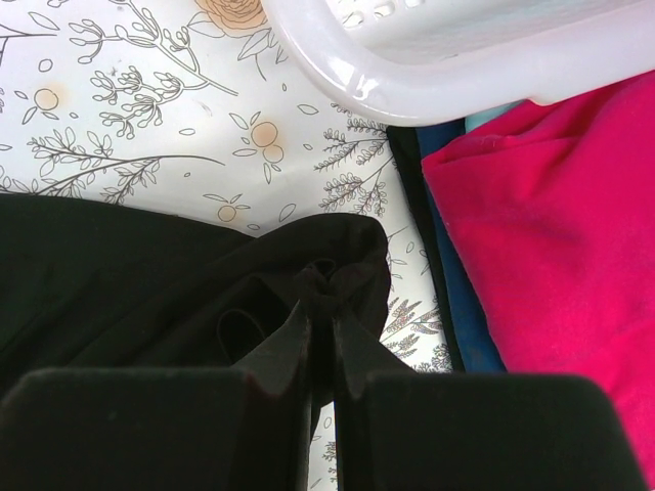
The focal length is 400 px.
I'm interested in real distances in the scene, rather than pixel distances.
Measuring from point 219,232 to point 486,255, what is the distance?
123 mm

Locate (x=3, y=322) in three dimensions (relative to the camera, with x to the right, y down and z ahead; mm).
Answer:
(-149, 33, 183)

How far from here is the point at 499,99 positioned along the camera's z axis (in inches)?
4.01

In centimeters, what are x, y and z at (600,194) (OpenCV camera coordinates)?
(10.1, -2.0, 14.7)

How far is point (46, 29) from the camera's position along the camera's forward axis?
16.6 cm

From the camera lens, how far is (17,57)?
6.54 inches

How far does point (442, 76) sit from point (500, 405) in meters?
0.087

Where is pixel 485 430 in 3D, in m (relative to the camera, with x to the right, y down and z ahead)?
(0.012, 0.014, 0.032)

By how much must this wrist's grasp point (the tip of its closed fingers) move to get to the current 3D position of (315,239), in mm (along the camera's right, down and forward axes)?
(-5, -24, 49)

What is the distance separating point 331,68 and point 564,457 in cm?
8.6

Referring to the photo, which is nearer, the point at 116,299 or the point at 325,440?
the point at 116,299

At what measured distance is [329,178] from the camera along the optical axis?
0.203m

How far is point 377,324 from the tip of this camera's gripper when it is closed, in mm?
59

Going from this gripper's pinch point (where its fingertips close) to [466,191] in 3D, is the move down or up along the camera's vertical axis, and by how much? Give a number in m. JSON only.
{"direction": "up", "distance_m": 0.042}

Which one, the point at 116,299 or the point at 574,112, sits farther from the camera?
the point at 116,299

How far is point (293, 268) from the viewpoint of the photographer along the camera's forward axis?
0.199 metres

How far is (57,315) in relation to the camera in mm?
188

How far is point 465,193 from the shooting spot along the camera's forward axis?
0.528ft

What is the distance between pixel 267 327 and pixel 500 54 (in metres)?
0.142

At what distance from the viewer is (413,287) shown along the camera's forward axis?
0.226 meters

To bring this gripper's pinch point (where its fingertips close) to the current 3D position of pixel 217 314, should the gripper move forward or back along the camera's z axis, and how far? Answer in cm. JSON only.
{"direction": "forward", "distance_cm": 4.5}

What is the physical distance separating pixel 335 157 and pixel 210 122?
0.062 meters

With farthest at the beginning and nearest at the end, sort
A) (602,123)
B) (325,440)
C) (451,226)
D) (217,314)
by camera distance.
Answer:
(325,440)
(217,314)
(451,226)
(602,123)

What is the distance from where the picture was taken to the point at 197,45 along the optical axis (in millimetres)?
178

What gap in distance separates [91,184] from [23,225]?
0.034 metres

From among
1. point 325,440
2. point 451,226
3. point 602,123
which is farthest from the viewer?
point 325,440

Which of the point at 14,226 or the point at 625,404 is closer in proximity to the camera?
the point at 14,226
